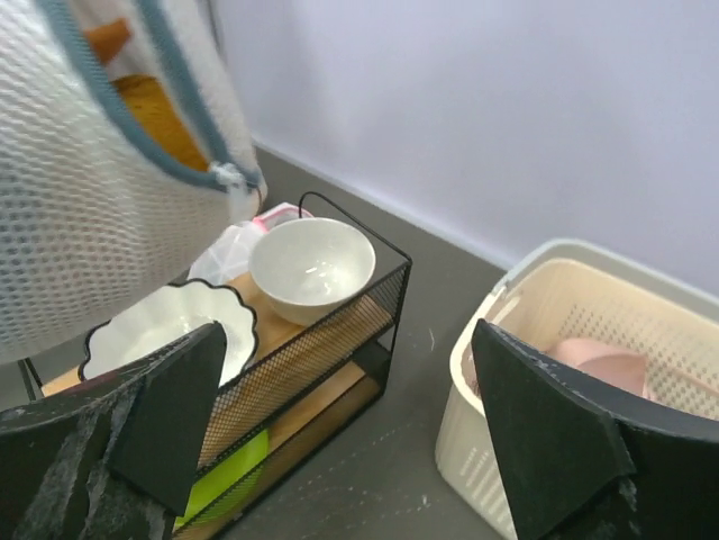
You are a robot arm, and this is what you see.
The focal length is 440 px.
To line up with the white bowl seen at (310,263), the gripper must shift left.
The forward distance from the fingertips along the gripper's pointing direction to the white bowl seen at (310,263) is 21.3 centimeters.
